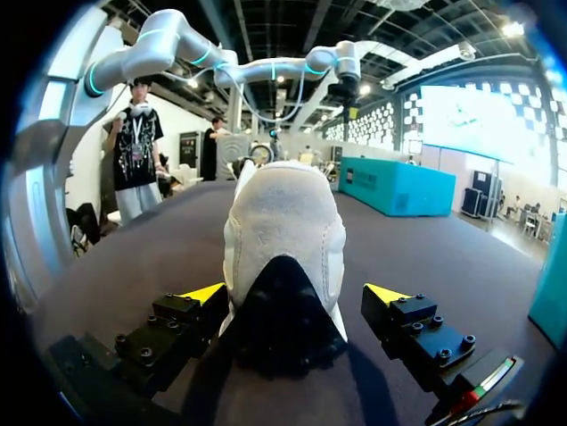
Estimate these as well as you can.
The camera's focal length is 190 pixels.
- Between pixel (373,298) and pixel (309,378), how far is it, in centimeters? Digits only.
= 6.9
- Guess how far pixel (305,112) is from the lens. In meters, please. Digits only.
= 6.719
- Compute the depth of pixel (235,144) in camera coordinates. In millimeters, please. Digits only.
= 2976
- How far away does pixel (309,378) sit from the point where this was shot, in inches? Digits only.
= 3.4
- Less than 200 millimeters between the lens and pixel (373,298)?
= Yes.
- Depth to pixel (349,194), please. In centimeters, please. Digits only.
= 65.2
